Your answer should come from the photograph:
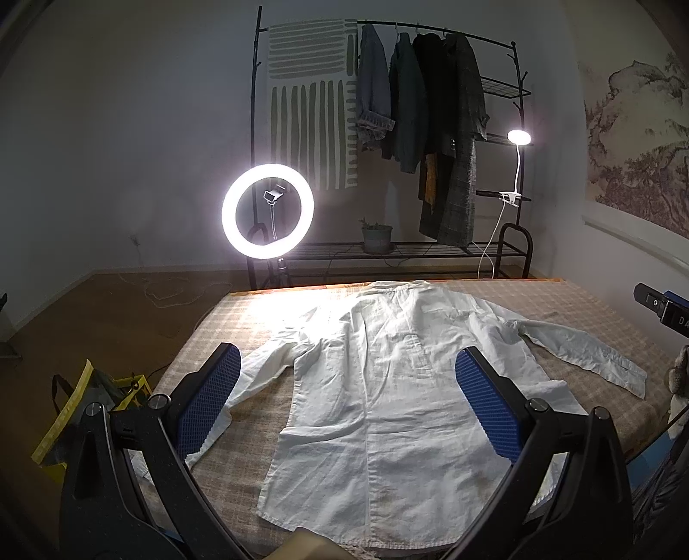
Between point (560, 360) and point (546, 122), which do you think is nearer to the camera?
point (560, 360)

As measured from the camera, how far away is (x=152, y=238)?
1554 millimetres

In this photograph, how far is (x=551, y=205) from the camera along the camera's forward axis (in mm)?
1242

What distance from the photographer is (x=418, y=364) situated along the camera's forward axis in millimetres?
399

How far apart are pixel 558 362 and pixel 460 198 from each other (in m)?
0.739

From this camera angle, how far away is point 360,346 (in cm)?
45.6

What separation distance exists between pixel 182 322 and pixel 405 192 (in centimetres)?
139.6

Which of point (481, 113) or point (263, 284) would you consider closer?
point (481, 113)

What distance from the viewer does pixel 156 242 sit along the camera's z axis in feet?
5.144

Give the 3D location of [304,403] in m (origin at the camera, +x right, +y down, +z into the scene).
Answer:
(-0.062, 0.190, 0.350)

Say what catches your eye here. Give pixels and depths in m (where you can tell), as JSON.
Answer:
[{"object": "white long-sleeved shirt", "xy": [388, 388], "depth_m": 0.361}, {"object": "checked bed cover", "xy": [581, 302]}, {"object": "clip lamp", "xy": [519, 138], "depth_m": 0.822}, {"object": "black clothes rack", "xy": [522, 172]}, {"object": "yellow bag", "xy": [69, 418]}, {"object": "lit ring light", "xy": [267, 211]}]

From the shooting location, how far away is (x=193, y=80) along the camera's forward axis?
1110 mm

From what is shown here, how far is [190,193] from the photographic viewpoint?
142.4cm

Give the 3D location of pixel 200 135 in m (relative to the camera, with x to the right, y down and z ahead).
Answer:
(-0.889, -0.832, 1.274)

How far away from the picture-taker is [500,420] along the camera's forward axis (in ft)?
0.232

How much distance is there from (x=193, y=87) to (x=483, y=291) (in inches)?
71.92

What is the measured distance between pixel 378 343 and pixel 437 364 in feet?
0.373

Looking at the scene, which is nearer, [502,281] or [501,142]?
[502,281]
